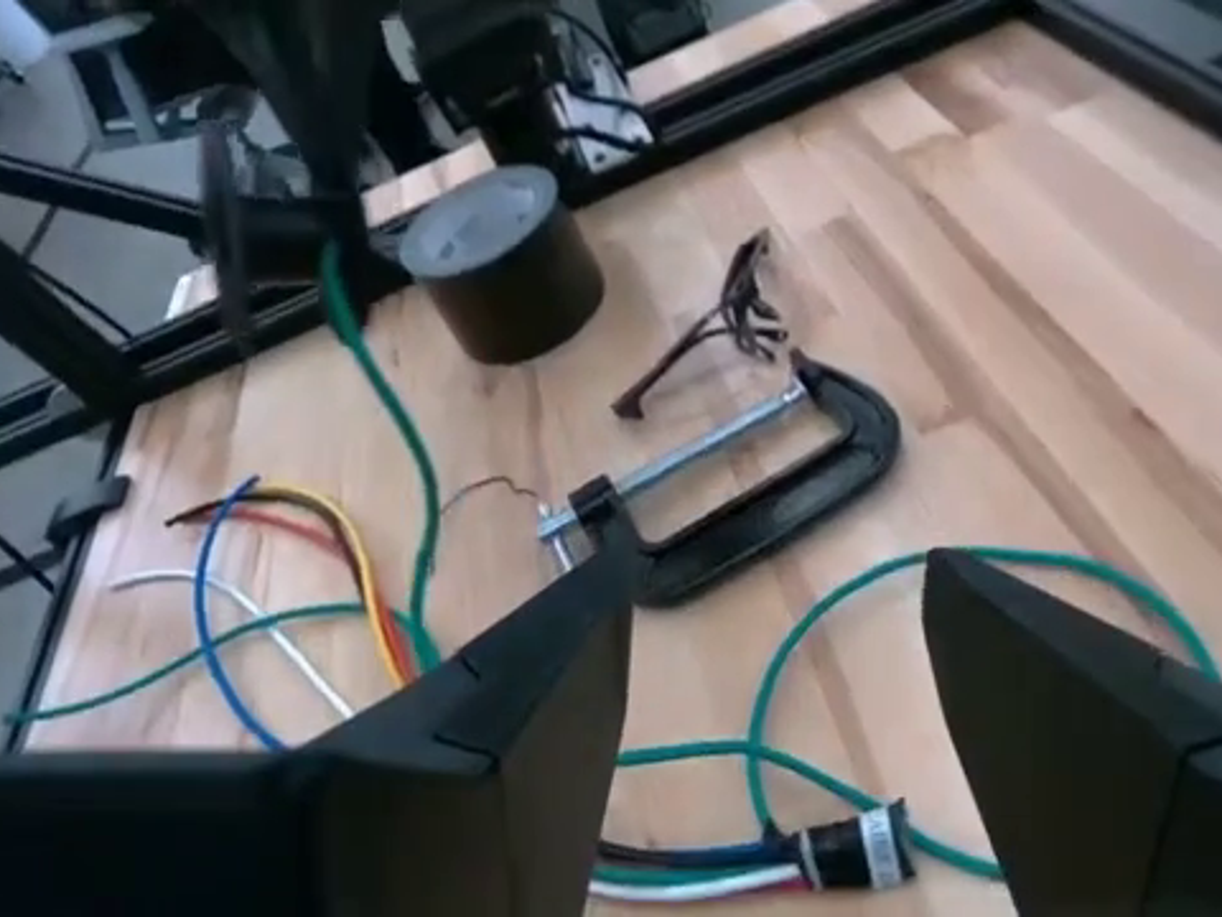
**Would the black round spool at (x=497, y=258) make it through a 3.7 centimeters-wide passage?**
no

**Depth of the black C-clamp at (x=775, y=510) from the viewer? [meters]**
~0.370 meters

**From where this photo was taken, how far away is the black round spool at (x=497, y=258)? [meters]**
~0.462 meters

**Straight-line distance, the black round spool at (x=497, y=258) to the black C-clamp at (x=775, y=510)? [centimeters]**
~22.1 centimeters

